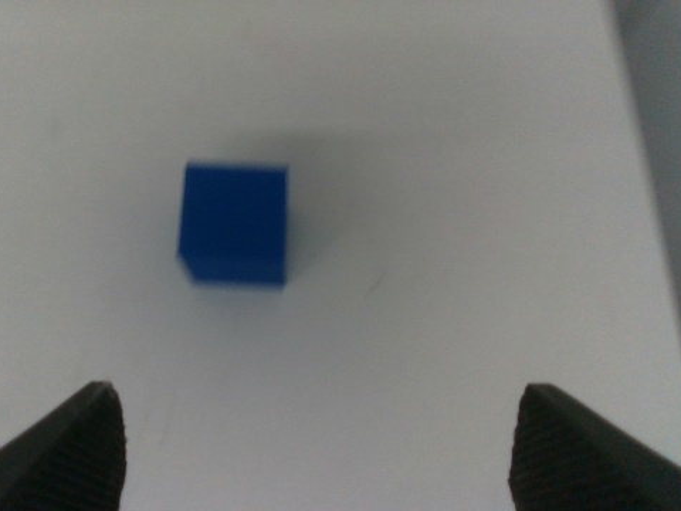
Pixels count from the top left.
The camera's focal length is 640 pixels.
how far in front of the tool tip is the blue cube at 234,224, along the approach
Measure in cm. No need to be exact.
Estimated 18 centimeters.
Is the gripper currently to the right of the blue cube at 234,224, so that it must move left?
Yes
